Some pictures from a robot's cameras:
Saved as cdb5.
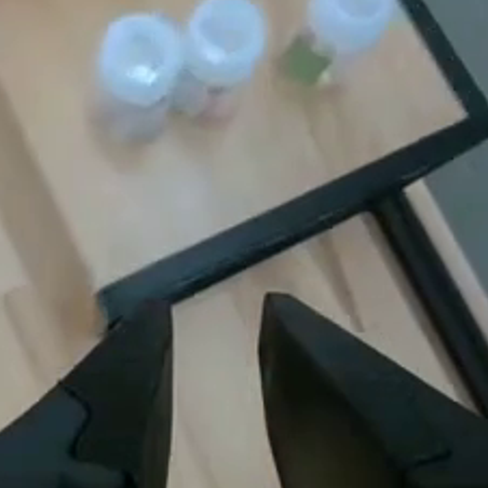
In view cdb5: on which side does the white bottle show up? right
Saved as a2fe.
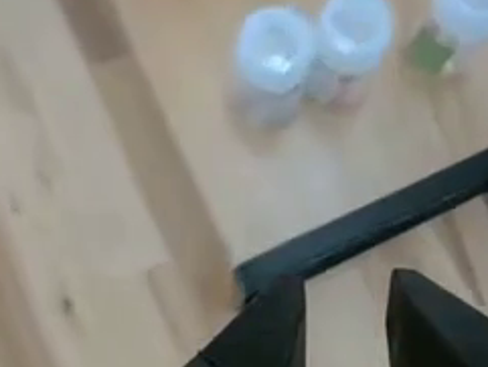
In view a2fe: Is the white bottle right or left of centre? right
